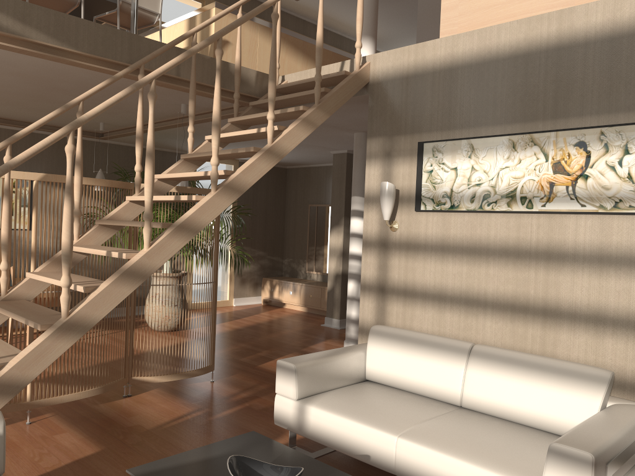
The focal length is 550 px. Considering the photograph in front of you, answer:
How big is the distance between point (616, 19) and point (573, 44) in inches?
9.4

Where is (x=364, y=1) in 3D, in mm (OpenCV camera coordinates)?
(502, -2536, 5896)

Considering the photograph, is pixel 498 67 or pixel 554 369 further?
pixel 498 67

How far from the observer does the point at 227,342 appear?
6.28 m

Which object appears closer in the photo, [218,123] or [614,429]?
[614,429]

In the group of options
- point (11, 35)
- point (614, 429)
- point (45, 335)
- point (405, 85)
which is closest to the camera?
point (614, 429)

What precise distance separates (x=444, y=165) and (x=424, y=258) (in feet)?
2.14

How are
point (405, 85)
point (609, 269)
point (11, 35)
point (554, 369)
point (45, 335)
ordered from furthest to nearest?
point (405, 85)
point (11, 35)
point (609, 269)
point (554, 369)
point (45, 335)

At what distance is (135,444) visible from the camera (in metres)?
3.35

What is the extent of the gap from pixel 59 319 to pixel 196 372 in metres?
1.87

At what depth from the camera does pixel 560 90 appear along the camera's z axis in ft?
10.5

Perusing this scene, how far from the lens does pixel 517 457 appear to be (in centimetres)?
241

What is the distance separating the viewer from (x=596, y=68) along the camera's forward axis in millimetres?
3077

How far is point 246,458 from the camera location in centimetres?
228

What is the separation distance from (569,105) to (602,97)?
0.18 meters

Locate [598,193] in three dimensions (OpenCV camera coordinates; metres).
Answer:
(1.56, -0.25, 3.05)

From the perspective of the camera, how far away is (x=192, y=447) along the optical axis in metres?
3.34

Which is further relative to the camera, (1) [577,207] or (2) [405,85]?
(2) [405,85]

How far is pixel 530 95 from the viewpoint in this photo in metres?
3.34

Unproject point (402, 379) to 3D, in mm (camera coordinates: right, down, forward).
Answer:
(516, 859, 3349)

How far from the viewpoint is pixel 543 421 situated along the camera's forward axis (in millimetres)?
2750

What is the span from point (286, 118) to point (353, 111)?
0.92 m

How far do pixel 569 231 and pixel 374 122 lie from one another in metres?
1.66
